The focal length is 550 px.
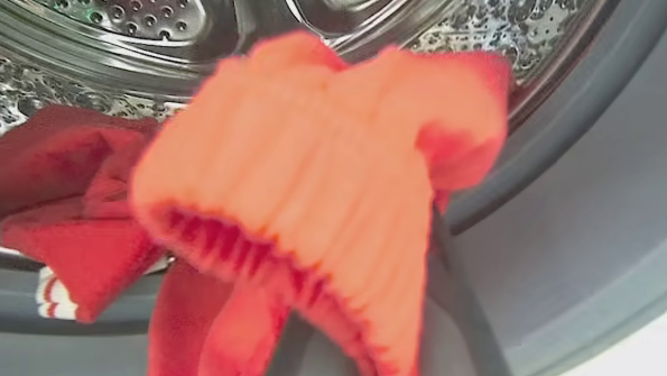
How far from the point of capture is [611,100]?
11.8cm

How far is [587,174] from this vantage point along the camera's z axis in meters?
0.123

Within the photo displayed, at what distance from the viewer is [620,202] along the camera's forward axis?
11.6 cm

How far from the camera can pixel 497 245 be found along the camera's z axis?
143 millimetres

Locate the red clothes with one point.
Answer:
[300, 148]

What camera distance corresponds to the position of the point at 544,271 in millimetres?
130
